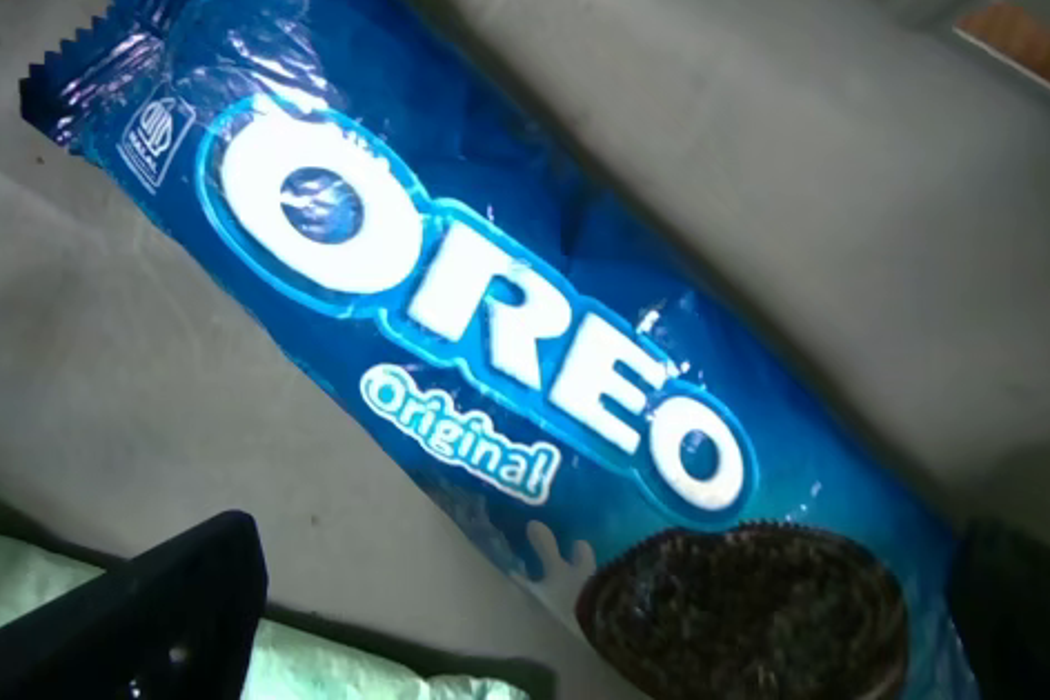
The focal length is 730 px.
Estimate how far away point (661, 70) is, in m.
0.119
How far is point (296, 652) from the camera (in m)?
0.128
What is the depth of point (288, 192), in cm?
9.9
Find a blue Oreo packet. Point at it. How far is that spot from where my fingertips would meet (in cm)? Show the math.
Where the fingertips would meet: at (594, 556), depth ≈ 9.5 cm
Blue Oreo packet: at (490, 312), depth ≈ 10.2 cm
Ahead = object depth - fingertip depth = 10.2 - 9.5 = 0.7 cm
Right of the fingertips ≈ -1.5 cm
Down from the fingertips ≈ -3.2 cm
Total distance = sqrt(ahead^2 + right^2 + down^2) = sqrt(0.7^2 + (-1.5)^2 + (-3.2)^2) = 3.6 cm
